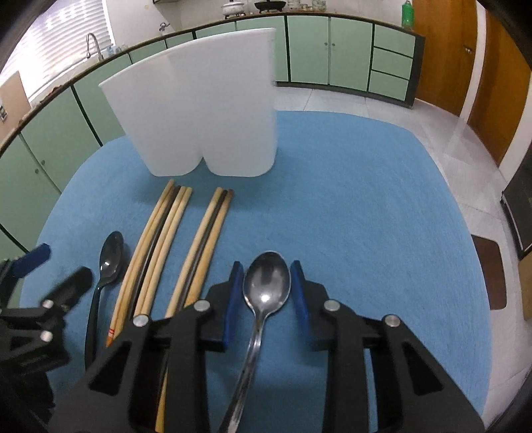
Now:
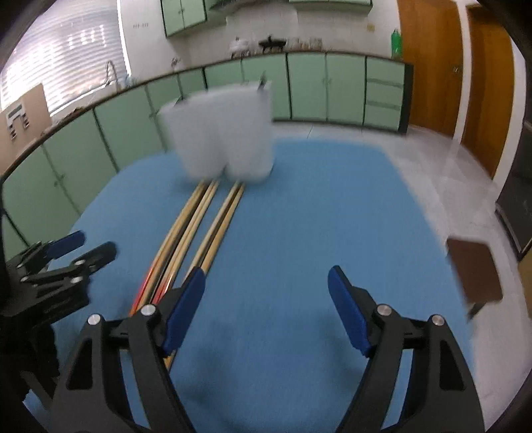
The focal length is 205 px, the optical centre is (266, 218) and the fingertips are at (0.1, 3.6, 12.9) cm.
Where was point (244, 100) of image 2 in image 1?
[238, 48]
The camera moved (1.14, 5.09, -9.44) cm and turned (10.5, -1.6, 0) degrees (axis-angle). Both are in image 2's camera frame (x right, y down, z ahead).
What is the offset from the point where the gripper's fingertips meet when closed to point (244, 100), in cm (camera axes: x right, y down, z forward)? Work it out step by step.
Match in image 1: (238, 48)
Lens distortion: too large to triangulate
Depth by eye ≈ 20.7 cm
Right of the camera ≈ -2.5 cm
Down from the camera ≈ -13.5 cm
From the fingertips = (right, down, depth) - fingertips = (-2.5, -13.5, 20.7) - (0.1, 3.6, 12.9) = (-2.6, -17.1, 7.8) cm
Would the fingertips close on that exact spot? no
